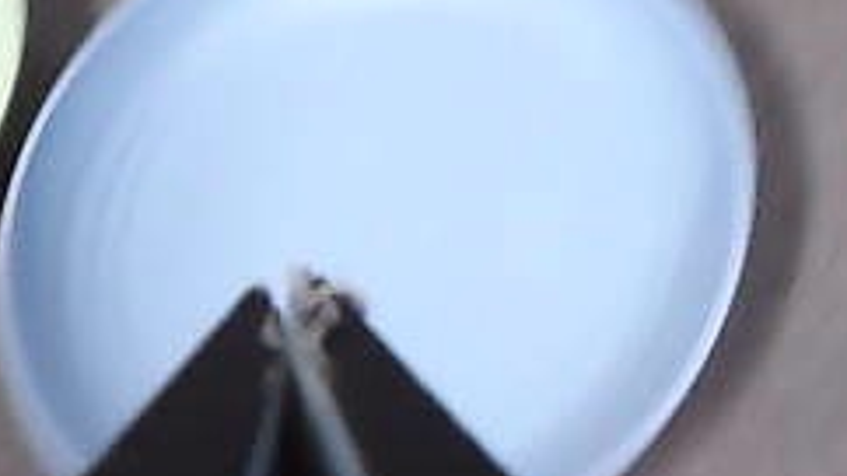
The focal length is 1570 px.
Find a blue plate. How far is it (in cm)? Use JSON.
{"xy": [376, 173], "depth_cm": 43.1}
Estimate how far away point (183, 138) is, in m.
0.460
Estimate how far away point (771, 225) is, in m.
0.385
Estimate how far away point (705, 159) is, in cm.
39.9
